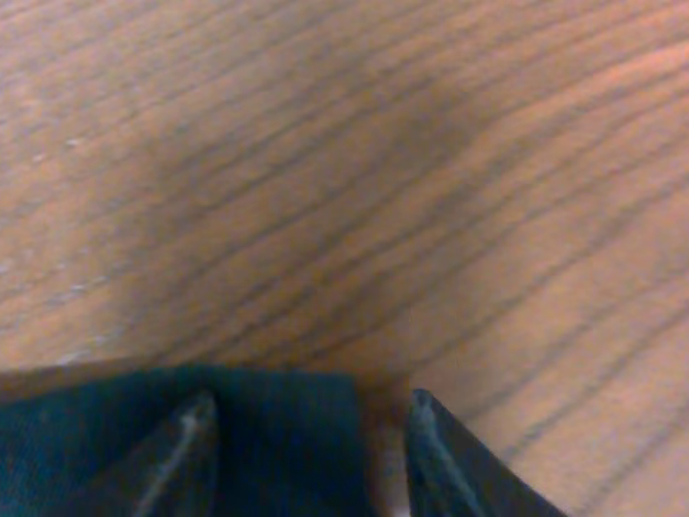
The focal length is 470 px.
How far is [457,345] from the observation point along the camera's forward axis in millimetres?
102

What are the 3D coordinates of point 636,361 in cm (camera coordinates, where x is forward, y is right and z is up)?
(10.4, 6.3, -2.2)

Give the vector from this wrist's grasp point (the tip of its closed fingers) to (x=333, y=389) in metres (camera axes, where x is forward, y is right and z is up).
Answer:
(0.003, 0.004, 0.007)

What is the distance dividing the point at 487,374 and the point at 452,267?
0.078 ft

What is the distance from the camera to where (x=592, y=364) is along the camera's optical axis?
0.341 feet

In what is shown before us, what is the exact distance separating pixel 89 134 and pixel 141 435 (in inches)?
2.63

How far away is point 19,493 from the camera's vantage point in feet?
0.29

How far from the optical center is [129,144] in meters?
0.10

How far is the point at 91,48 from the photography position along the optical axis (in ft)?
0.34

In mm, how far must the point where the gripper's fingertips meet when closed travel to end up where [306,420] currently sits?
2

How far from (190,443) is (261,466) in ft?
0.08

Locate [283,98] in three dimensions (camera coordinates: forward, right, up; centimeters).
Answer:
(10.4, -1.4, 3.6)

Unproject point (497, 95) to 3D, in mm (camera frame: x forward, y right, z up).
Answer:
(107, 34, 37)

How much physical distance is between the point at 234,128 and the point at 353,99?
1.09 inches

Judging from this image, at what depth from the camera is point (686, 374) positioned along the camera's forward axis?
105 millimetres

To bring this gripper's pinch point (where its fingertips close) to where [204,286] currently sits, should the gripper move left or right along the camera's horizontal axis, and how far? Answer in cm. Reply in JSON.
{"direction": "left", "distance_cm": 2.4}

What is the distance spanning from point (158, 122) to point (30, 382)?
63 millimetres

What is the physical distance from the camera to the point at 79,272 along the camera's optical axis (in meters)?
0.10

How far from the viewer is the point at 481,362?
0.10m

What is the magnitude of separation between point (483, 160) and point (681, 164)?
0.04m

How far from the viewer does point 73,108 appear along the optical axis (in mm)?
101
